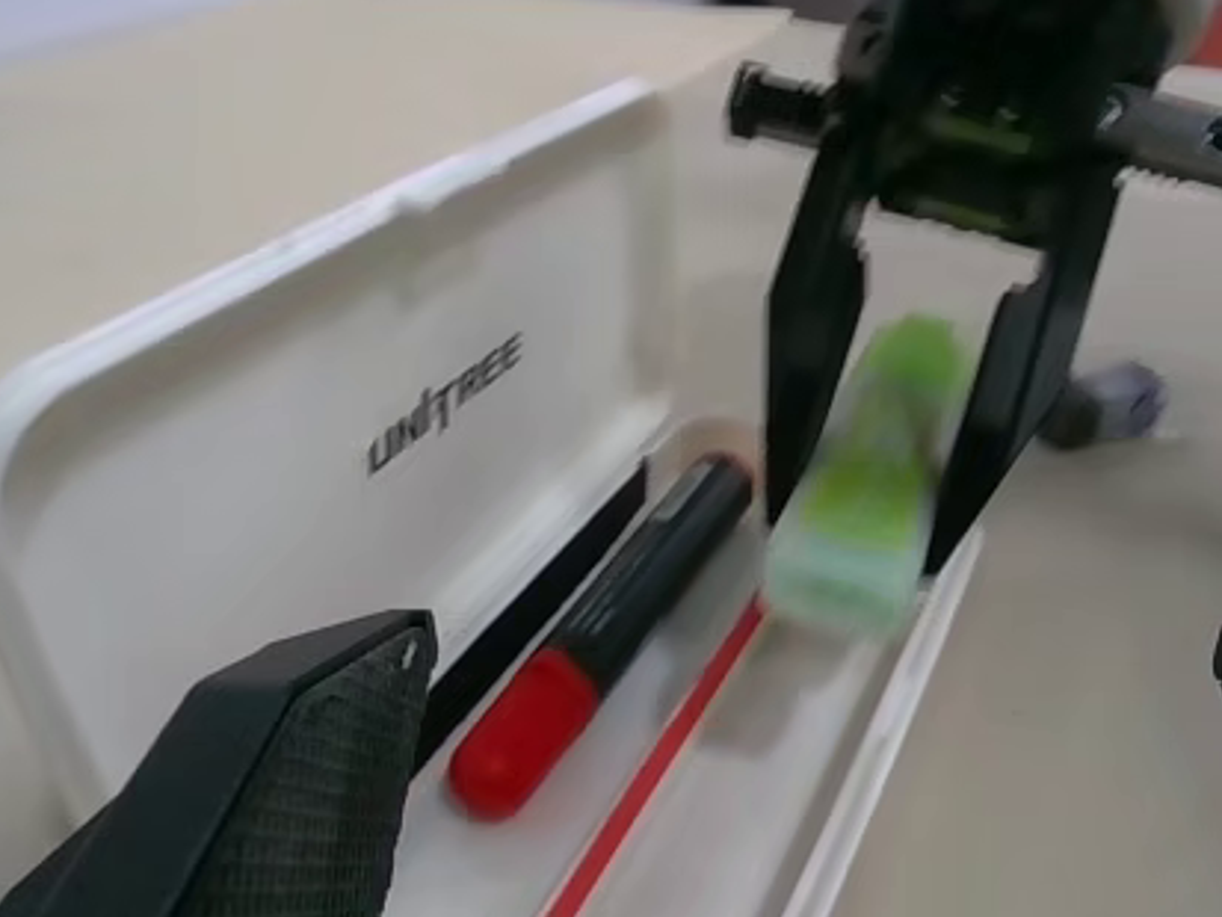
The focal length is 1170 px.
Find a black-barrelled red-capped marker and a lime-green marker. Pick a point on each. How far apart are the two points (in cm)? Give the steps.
Black-barrelled red-capped marker: pixel (590, 643), depth ≈ 24.0 cm
Lime-green marker: pixel (868, 480), depth ≈ 22.7 cm
Gap in the image plane ≈ 6.4 cm
Depth gap = 24.0 − 22.7 = 1.3 cm
Distance = √(gap in the image plane² + depth gap²) = √(6.4² + 1.3²) = 6.5 cm
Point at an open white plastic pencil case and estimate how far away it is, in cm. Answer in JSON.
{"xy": [252, 492], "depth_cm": 18.2}
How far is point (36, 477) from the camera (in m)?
0.140
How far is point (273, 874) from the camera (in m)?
0.069
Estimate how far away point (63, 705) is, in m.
0.150
